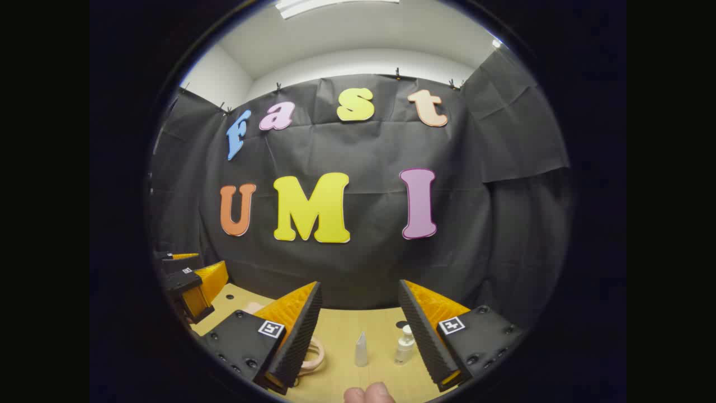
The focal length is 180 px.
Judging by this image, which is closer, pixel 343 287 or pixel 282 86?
pixel 343 287

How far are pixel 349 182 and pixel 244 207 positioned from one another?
588mm

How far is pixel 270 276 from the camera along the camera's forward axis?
29.52 inches

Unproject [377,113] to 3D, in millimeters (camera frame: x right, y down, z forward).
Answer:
(86, -527, 782)

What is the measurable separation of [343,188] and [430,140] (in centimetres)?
49.3

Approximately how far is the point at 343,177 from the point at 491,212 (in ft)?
2.689

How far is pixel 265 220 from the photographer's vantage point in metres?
0.783

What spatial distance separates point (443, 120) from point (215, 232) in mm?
1512

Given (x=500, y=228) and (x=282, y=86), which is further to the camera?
(x=282, y=86)

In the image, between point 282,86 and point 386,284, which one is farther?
point 282,86

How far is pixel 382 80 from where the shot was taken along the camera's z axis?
2.600 feet

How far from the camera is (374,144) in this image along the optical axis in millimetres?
767

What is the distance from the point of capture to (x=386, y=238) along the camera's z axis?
72.0cm

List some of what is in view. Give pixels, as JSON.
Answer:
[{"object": "white pump bottle", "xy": [404, 345]}, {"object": "small grey tube", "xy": [361, 350]}]

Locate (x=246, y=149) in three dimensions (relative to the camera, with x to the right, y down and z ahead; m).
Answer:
(-0.673, -0.371, 0.839)

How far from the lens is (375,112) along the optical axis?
783 mm

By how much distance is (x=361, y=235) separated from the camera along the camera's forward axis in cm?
73.1

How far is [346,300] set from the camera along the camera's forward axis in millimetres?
724
